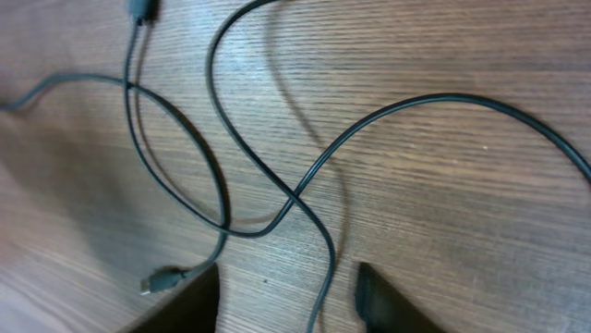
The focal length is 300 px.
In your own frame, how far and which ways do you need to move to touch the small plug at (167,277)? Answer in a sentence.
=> Move 10.4 cm to the left, 11.4 cm down and 11.3 cm forward.
